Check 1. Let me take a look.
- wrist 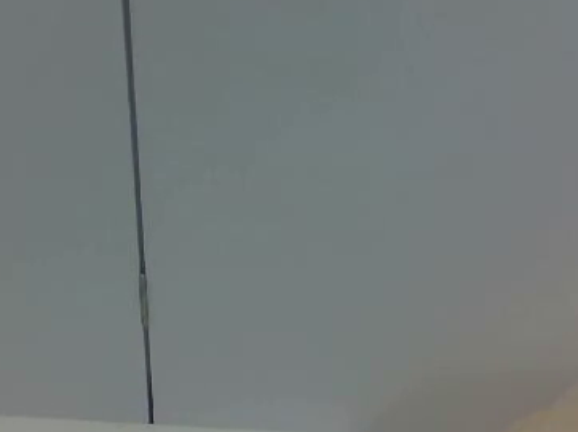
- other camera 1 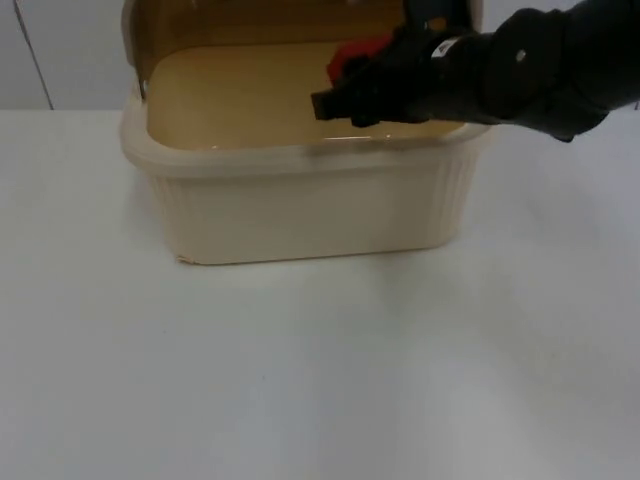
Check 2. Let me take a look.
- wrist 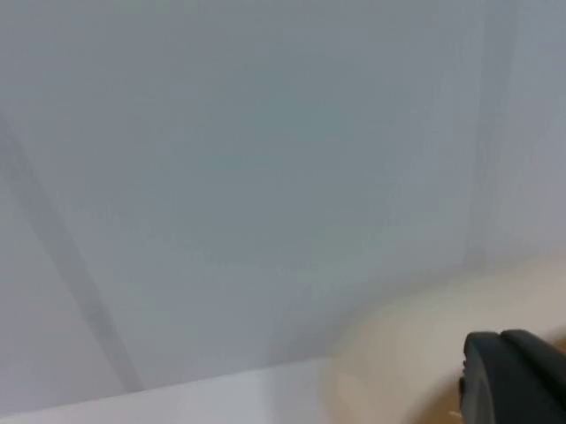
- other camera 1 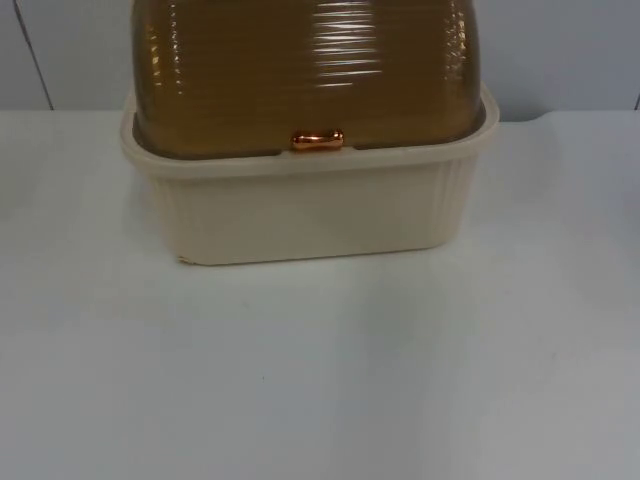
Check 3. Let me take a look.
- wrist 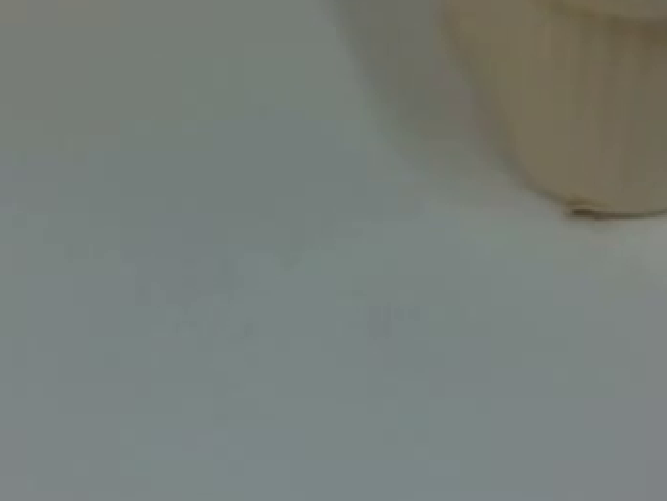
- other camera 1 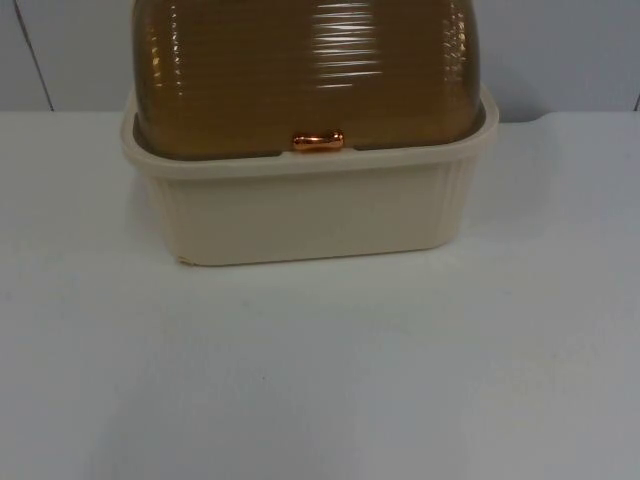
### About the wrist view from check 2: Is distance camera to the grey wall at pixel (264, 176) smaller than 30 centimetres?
No

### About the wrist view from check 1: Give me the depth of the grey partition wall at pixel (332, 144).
Maybe 56.0 centimetres.

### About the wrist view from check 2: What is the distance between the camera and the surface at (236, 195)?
About 49.5 centimetres.

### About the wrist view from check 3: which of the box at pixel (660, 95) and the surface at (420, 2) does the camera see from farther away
The farther one is the surface at (420, 2).

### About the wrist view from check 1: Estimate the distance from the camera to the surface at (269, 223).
I'd estimate 59.4 centimetres.

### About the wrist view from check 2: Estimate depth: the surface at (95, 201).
Estimated at 47.1 centimetres.

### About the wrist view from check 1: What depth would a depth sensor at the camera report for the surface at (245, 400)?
The depth is 69.0 centimetres.

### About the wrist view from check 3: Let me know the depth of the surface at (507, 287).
It's 52.2 centimetres away.

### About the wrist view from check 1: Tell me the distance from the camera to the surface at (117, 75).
Looks like 53.2 centimetres.

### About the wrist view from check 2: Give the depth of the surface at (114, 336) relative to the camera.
58.1 centimetres.

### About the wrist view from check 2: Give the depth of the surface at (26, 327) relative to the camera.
Its depth is about 55.0 centimetres.

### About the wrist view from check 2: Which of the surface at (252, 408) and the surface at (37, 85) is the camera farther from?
The surface at (252, 408).

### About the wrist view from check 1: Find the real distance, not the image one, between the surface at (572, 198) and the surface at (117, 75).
Around 26.8 centimetres.

